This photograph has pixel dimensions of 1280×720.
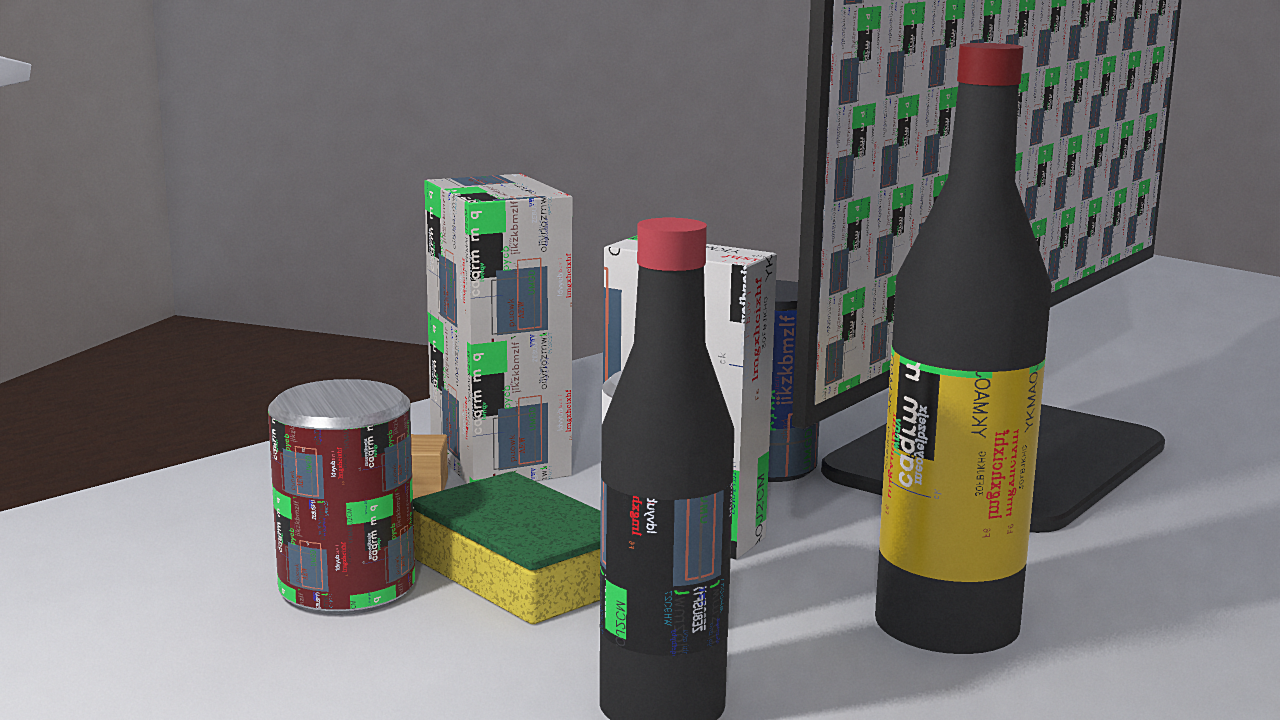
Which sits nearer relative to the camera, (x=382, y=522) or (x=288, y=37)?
(x=382, y=522)

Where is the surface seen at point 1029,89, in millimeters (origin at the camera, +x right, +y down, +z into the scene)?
(246, -171, 993)

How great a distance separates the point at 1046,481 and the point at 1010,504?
0.787 ft

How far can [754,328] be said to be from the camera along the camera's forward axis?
0.878 metres

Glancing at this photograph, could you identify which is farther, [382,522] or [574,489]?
[574,489]

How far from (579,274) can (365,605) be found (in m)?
3.205

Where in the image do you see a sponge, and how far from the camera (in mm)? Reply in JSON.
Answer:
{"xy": [512, 544], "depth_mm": 831}

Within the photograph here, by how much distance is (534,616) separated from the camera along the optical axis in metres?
0.821

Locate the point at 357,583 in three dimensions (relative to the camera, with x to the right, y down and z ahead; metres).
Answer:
(-0.148, 0.117, 0.824)

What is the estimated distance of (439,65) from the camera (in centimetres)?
399.4

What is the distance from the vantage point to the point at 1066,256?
1098 mm

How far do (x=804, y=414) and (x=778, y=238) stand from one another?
3001mm

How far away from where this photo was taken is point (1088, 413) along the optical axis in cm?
117.5

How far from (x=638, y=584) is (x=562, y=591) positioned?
138 millimetres

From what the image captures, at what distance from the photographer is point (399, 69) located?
13.241 feet

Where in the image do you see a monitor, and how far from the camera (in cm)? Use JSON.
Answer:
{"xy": [902, 168], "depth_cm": 87.2}

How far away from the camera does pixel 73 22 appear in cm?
395.3

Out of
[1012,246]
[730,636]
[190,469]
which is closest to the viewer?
[1012,246]

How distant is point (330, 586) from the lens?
0.822 m
